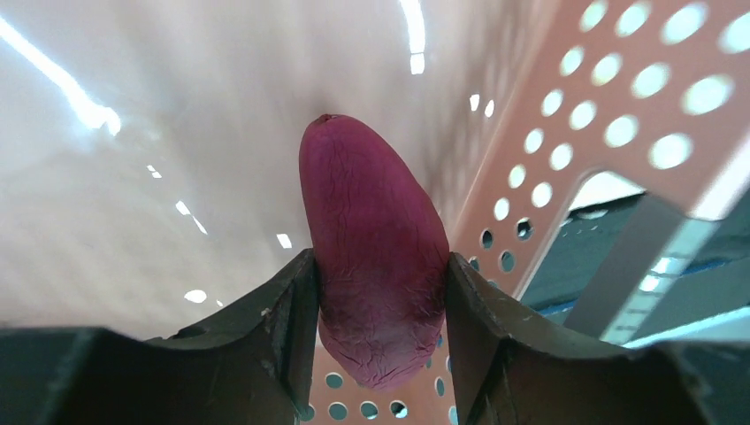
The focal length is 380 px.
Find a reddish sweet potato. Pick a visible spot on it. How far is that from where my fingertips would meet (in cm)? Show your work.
Where the fingertips would meet: at (381, 262), depth ≈ 14.9 cm
Reddish sweet potato: at (373, 220), depth ≈ 11.7 cm
Ahead = object depth - fingertip depth = 11.7 - 14.9 = -3.2 cm
Right of the fingertips ≈ -0.2 cm
Down from the fingertips ≈ -1.7 cm
Total distance = sqrt(ahead^2 + right^2 + down^2) = sqrt((-3.2)^2 + (-0.2)^2 + (-1.7)^2) = 3.6 cm
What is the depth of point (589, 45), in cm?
12.4
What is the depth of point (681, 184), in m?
0.095
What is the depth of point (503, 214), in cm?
15.2
